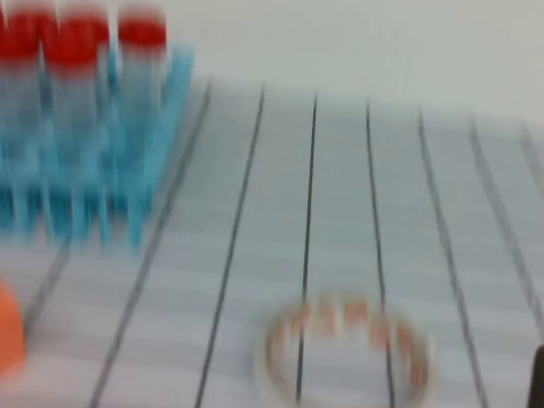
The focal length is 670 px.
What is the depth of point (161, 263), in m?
0.418
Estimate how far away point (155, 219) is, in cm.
45.6
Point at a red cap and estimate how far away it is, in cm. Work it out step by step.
Location: (8, 45)
Edge pixels: (11, 28), (11, 65)
Span in the image = 65 − 28 = 37 px
Physical span ≈ 2.3 cm
Depth = focal length × physical span / span in the image = 670 × 2.3 / 37 = 41.6 cm
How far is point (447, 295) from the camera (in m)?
0.430
